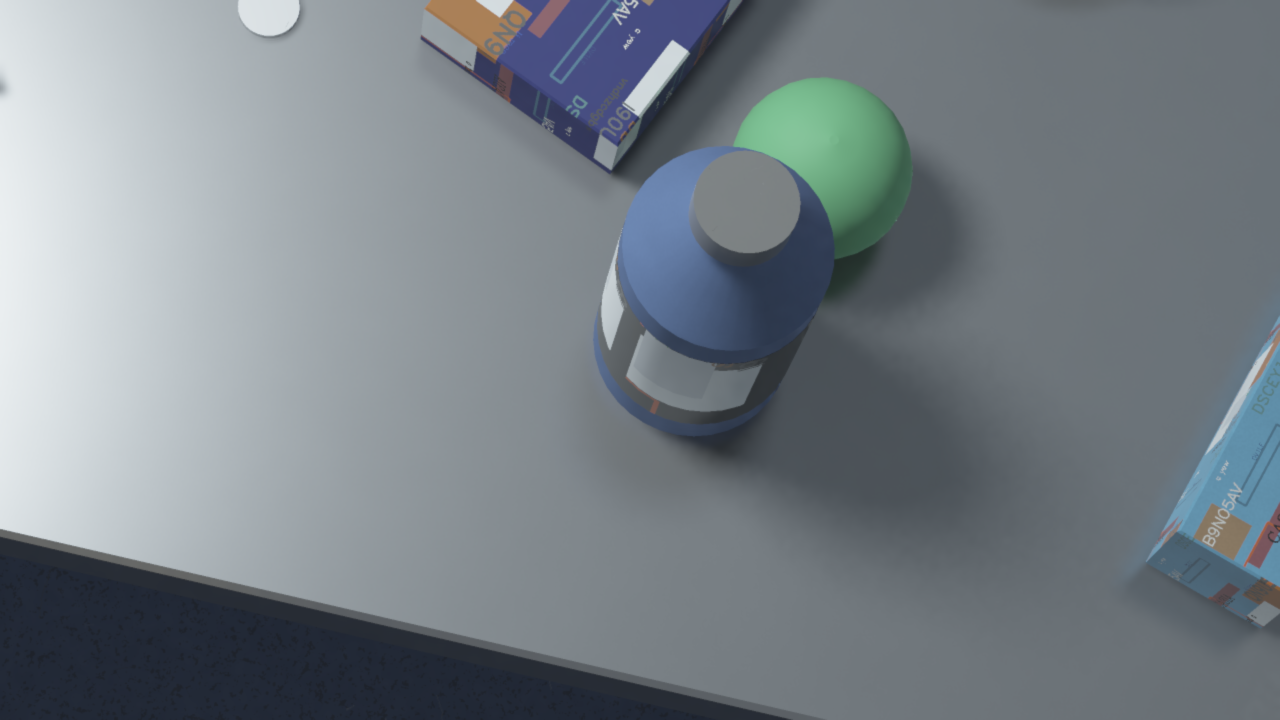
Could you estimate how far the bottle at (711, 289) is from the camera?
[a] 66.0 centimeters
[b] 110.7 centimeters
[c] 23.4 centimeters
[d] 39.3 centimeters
[b] 110.7 centimeters
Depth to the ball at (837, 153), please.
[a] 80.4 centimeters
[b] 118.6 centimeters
[b] 118.6 centimeters
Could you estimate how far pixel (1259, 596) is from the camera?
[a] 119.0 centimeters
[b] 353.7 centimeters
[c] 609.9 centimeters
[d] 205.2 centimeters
[a] 119.0 centimeters
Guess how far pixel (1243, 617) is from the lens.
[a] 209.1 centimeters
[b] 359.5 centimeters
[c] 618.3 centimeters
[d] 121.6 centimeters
[d] 121.6 centimeters
